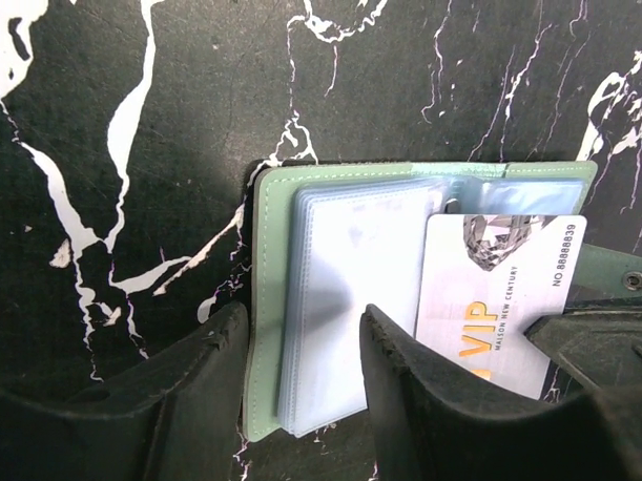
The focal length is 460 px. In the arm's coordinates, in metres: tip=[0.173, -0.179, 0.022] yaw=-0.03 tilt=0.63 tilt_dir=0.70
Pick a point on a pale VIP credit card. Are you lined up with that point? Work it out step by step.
Pale VIP credit card: pixel (500, 257)
Spot straight below the gripper: (300, 310)
Offset right in the picture: about 0.075 m
Offset up in the picture: about 0.008 m
Picture right, in the arm's axes = (cos(yaw), sin(yaw)) = (cos(-0.03), sin(-0.03)) = (1.000, -0.030)
Picture up, in the arm's axes = (-sin(yaw), cos(yaw)) = (0.030, 1.000)
Move = offset right * picture right + offset up * picture up = 0.075 * (1.000, -0.030) + 0.008 * (0.030, 1.000) = (0.075, 0.006) m
New position = tip + move = (0.173, -0.179) + (0.075, 0.006) = (0.248, -0.173) m
Length of the move = sqrt(0.075^2 + 0.006^2) = 0.075 m
Lined up (within 0.02 m)? 0.075 >= 0.02, so no
